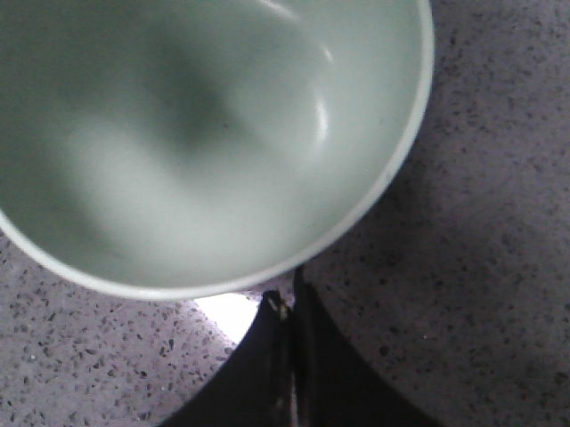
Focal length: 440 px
Q1. Of the two, pixel column 411, row 414 and pixel column 556, row 65, which is closest to the camera?
A1. Pixel column 411, row 414.

Q2. Of the two, pixel column 208, row 68 and pixel column 116, row 214, which is closest to the camera?
A2. Pixel column 116, row 214.

Q3. Of the two, pixel column 261, row 277 and pixel column 218, row 302, which is closest to the camera?
A3. Pixel column 261, row 277.

